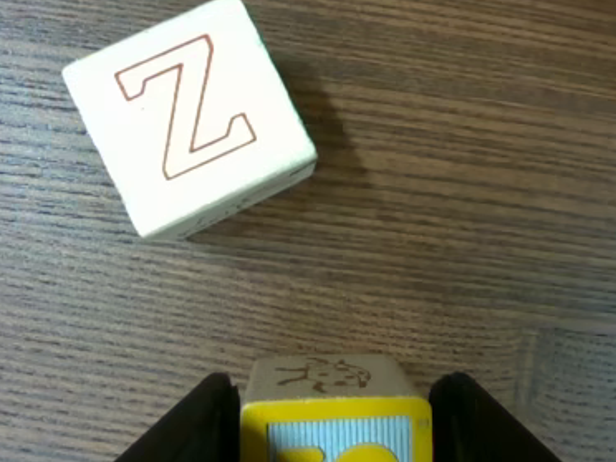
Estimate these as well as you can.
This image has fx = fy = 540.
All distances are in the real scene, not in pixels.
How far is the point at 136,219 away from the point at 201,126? 0.7 inches
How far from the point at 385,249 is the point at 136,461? 2.7 inches
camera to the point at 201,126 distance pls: 3.3 inches
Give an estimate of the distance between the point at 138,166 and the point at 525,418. 3.8 inches
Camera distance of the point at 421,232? 4.6 inches
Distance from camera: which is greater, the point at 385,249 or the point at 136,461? The point at 385,249
